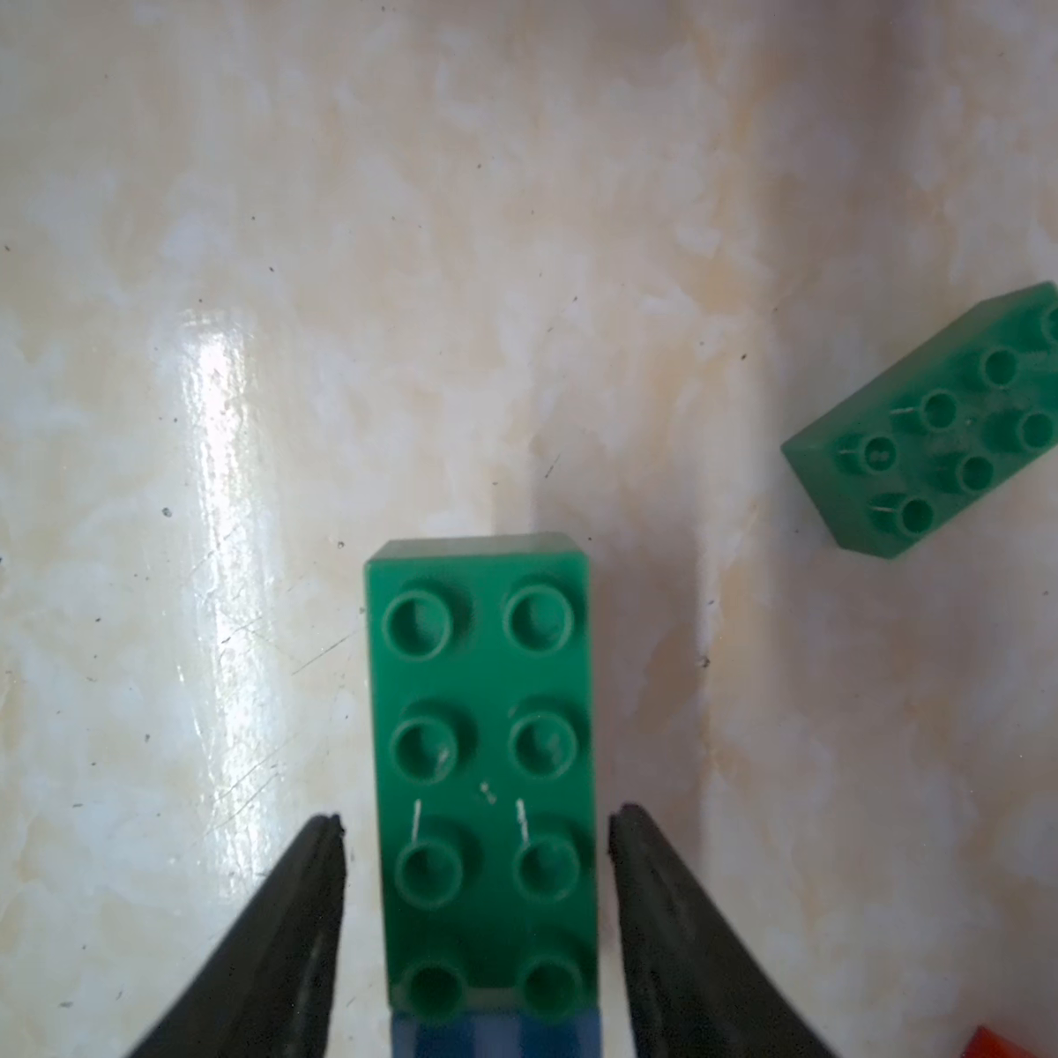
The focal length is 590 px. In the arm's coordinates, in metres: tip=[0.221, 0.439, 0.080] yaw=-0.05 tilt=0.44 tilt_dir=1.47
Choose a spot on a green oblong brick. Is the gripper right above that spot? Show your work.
Green oblong brick: at (485, 723)
Spot straight below the gripper: (482, 852)
Gap right in the picture ≈ 0.000 m
Gap up in the picture ≈ 0.022 m
Picture right, in the arm's axes = (cos(yaw), sin(yaw)) = (cos(-0.05), sin(-0.05)) = (0.999, -0.050)
Picture up, in the arm's axes = (-sin(yaw), cos(yaw)) = (0.050, 0.999)
Move = gap right × picture right + gap up × picture up = 0.000 × (0.999, -0.050) + 0.022 × (0.050, 0.999) = (0.001, 0.022) m
New position = tip + move = (0.221, 0.439) + (0.001, 0.022) = (0.222, 0.461) m
Length of the move = √(0.001² + 0.022²) = 0.022 m
Lined up (within 0.02 m)? 0.022 ≥ 0.02, so no
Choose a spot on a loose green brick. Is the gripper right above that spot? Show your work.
Loose green brick: at (952, 421)
Spot straight below the gripper: (482, 852)
Gap right in the picture ≈ 0.108 m
Gap up in the picture ≈ 0.069 m
Picture right, in the arm's axes = (cos(yaw), sin(yaw)) = (cos(-0.05), sin(-0.05)) = (0.999, -0.050)
Picture up, in the arm's axes = (-sin(yaw), cos(yaw)) = (0.050, 0.999)
Move = gap right × picture right + gap up × picture up = 0.108 × (0.999, -0.050) + 0.069 × (0.050, 0.999) = (0.111, 0.064) m
New position = tip + move = (0.221, 0.439) + (0.111, 0.064) = (0.332, 0.503) m
Length of the move = √(0.111² + 0.064²) = 0.128 m
Lined up (within 0.02 m)? 0.128 ≥ 0.02, so no
